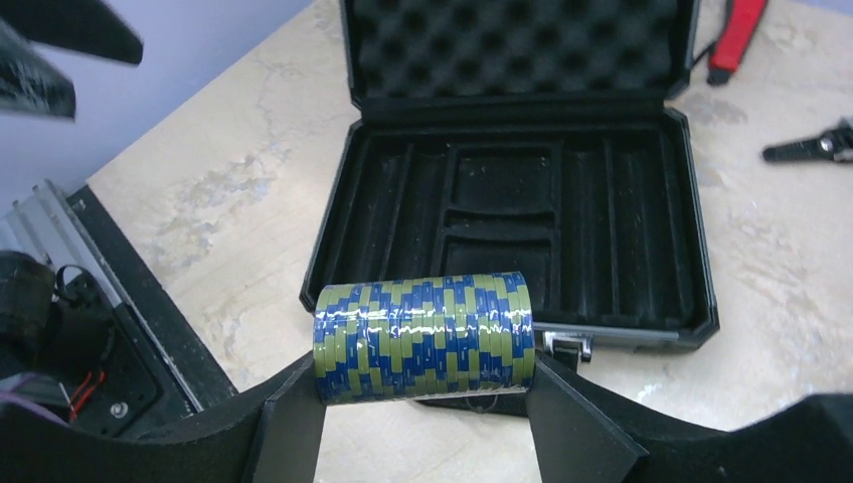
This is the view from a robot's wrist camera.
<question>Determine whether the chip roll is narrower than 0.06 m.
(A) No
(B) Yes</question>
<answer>(B)</answer>
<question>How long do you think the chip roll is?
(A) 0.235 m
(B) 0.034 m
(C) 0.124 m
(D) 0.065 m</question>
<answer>(D)</answer>
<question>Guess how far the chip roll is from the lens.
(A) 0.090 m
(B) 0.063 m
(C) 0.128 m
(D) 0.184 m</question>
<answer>(C)</answer>
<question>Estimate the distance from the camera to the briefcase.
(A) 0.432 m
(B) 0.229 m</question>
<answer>(A)</answer>
